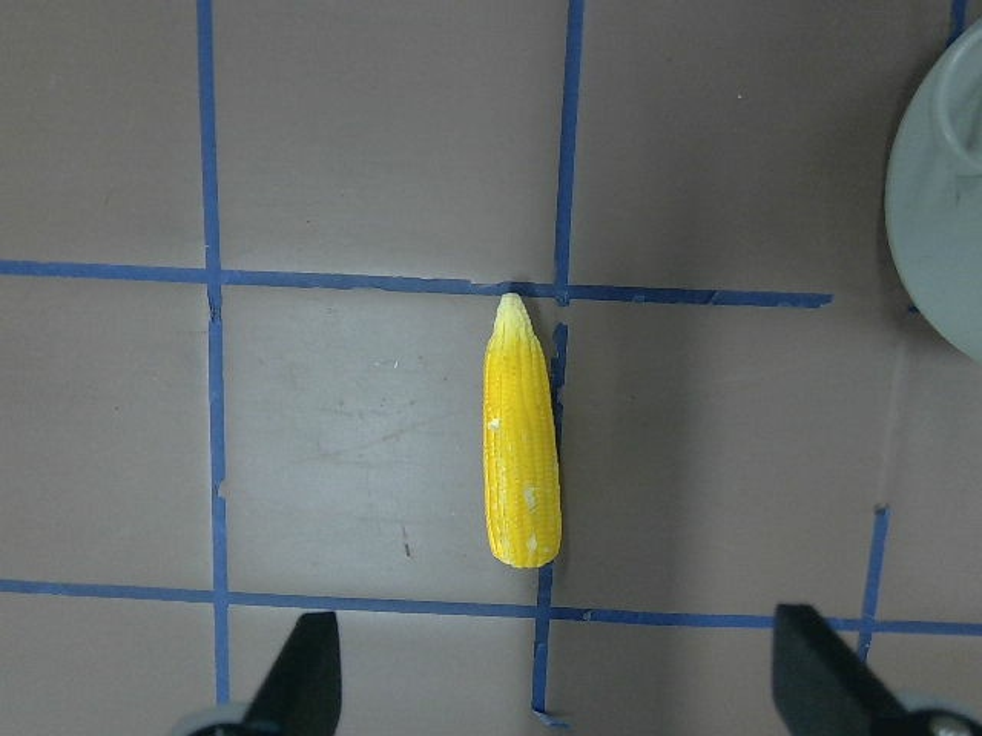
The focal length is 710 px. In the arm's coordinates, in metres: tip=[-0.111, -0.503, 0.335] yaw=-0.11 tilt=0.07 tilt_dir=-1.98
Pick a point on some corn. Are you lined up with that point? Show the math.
Corn: pixel (519, 433)
Spot straight below the gripper: (523, 380)
Offset right in the picture: about -0.003 m
Offset up in the picture: about -0.034 m
Picture right, in the arm's axes = (cos(yaw), sin(yaw)) = (cos(-0.11), sin(-0.11)) = (0.994, -0.110)
Picture up, in the arm's axes = (-sin(yaw), cos(yaw)) = (0.110, 0.994)
Move = offset right * picture right + offset up * picture up = -0.003 * (0.994, -0.110) + (-0.034) * (0.110, 0.994) = (-0.007, -0.033) m
Target = tip + move = (-0.111, -0.503) + (-0.007, -0.033) = (-0.118, -0.536) m
Length of the move = sqrt((-0.007)^2 + (-0.033)^2) = 0.034 m
Lined up (within 0.02 m)? 0.034 >= 0.02, so no
